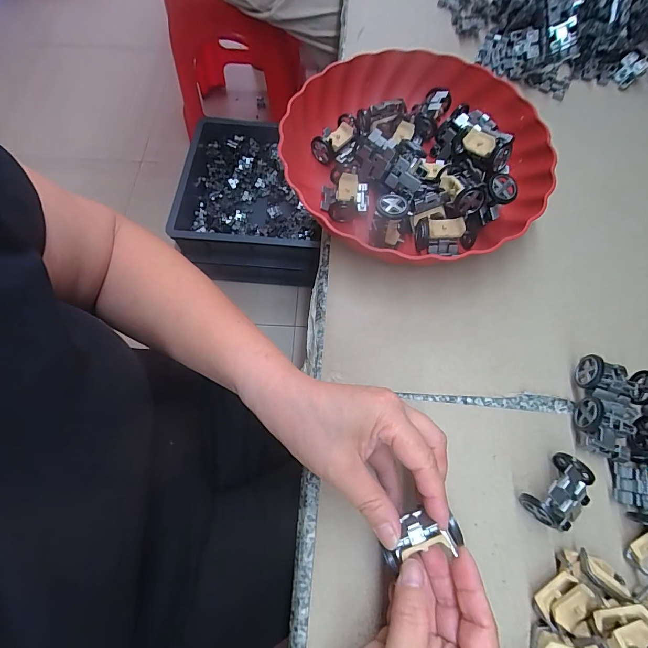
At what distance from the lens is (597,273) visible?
35.9 cm

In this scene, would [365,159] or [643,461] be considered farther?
[365,159]

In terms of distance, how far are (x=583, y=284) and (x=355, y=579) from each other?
12.73 inches

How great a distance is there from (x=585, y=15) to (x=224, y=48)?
1.415 meters

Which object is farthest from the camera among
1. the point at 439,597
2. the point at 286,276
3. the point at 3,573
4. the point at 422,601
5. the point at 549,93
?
the point at 286,276

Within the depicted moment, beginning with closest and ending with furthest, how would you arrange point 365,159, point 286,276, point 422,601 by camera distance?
point 422,601
point 365,159
point 286,276

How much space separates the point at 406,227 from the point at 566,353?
0.178 meters

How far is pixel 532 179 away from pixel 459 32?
10.55 inches

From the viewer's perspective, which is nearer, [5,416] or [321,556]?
[5,416]

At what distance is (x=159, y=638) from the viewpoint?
0.256m

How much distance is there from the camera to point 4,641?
14.2 centimetres

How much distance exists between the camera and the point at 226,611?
337mm

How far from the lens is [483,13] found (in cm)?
47.8

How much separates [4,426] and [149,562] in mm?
150

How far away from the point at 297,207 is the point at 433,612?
1068 mm

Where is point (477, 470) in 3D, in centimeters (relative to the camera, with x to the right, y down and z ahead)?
(11.8, 11.3, 28.8)

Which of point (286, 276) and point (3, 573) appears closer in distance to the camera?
point (3, 573)

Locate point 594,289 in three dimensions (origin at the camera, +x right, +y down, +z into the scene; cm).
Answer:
(25.4, -3.3, 35.2)

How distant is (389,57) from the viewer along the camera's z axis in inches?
15.46

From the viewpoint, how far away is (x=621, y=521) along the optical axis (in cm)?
27.7

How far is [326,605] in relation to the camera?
0.826ft

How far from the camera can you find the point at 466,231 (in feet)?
1.129

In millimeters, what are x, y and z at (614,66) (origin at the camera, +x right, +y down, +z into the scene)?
(347, -307, 446)
